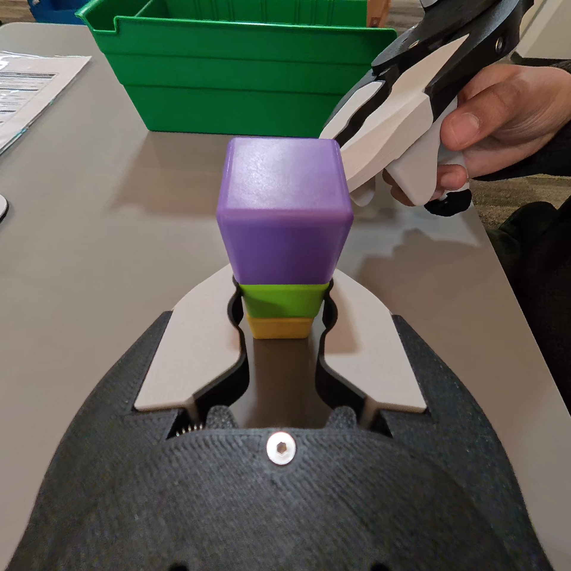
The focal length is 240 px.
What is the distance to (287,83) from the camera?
0.247 m

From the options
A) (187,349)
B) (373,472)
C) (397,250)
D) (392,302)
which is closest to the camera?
(373,472)

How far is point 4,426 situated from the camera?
0.490ft

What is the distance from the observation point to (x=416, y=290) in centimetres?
20.2

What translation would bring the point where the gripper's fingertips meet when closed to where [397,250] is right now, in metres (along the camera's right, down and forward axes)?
(0.105, -0.023, 0.078)

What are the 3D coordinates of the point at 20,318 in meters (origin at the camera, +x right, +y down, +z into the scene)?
(-0.202, 0.025, 0.183)

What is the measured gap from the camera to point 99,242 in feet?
0.719

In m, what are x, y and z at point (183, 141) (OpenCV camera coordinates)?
(-0.125, -0.177, 0.295)

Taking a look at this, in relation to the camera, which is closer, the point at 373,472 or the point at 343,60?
the point at 373,472

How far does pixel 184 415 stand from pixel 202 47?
0.305 meters

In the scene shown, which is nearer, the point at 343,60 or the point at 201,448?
the point at 201,448

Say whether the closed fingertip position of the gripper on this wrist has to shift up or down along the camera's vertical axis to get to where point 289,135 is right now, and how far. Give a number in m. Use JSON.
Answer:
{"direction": "up", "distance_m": 0.177}

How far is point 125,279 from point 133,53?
8.58 inches

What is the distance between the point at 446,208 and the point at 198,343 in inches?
9.10

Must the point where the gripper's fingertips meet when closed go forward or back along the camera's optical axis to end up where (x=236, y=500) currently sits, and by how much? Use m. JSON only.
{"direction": "back", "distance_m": 0.101}

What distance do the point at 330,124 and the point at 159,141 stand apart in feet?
0.800

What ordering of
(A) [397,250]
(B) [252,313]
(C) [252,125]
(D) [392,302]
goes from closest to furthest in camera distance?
(B) [252,313], (D) [392,302], (A) [397,250], (C) [252,125]

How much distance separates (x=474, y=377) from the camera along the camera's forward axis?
0.169 m

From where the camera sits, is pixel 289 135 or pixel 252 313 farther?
pixel 289 135

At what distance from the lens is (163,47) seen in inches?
8.78

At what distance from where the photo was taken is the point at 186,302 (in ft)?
0.320

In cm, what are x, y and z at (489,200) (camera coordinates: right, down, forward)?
(109.3, -45.4, 128.6)

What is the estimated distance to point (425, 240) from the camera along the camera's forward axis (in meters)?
0.228

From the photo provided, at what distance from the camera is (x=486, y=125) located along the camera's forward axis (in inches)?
5.30

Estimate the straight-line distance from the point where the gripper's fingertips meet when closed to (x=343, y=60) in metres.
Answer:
0.226

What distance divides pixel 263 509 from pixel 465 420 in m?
0.051

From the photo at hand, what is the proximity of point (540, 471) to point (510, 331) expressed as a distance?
90 mm
